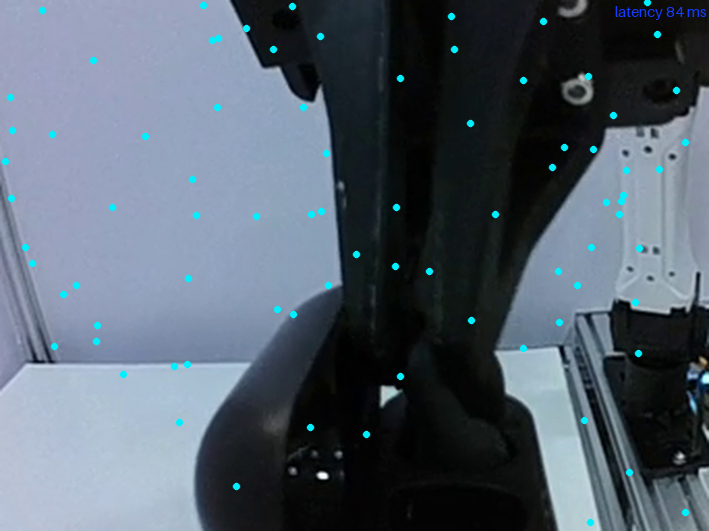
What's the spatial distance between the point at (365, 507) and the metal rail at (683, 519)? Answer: About 0.524 m, straight-line.
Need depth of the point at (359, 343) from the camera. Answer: Approximately 0.093 m.
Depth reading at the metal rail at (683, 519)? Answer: Estimated at 0.500 m.
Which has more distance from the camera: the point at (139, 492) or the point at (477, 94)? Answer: The point at (139, 492) is further.
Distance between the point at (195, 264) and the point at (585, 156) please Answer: It comes to 0.767 m.
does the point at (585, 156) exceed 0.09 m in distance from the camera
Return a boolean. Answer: True
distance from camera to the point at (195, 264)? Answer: 0.861 m.
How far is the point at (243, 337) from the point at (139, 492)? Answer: Around 0.289 m.
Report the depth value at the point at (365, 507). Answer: About 0.080 m.
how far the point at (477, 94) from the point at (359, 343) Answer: 0.037 m or so.
